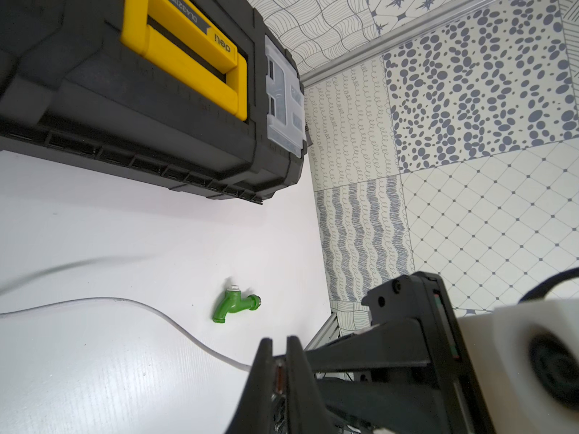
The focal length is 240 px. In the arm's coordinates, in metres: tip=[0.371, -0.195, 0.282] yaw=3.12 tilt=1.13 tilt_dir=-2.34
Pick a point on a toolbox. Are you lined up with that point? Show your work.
Toolbox: pixel (152, 91)
Where the gripper would land, going straight down: (59, 308)
Error right in the picture ~ -0.019 m (measured in the arm's xy plane; from this camera angle, the point appears right of the landing spot)
Error up in the picture ~ 0.143 m
Picture right, in the arm's axes = (cos(yaw), sin(yaw)) = (cos(3.12), sin(3.12)) = (-1.000, 0.022)
Picture up, in the arm's axes = (-sin(yaw), cos(yaw)) = (-0.022, -1.000)
Move = error right * picture right + error up * picture up = -0.019 * (-1.000, 0.022) + 0.143 * (-0.022, -1.000) = (0.016, -0.143) m
Target = tip + move = (0.371, -0.195) + (0.016, -0.143) = (0.387, -0.338) m
Distance to move = sqrt(0.016**2 + (-0.143)**2) = 0.144 m
Lined up (within 0.02 m)? 0.144 >= 0.02, so no
